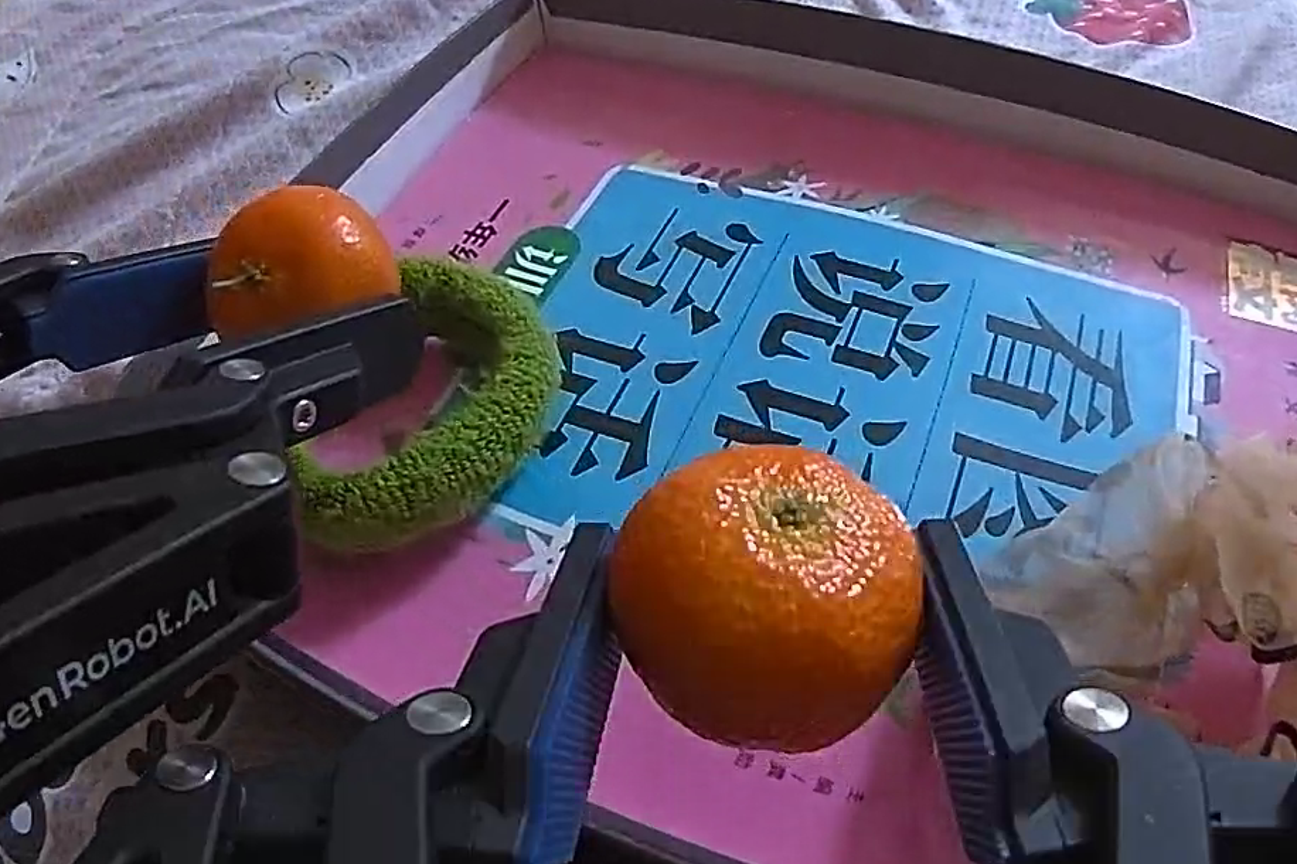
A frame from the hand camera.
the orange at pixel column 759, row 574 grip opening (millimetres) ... 37
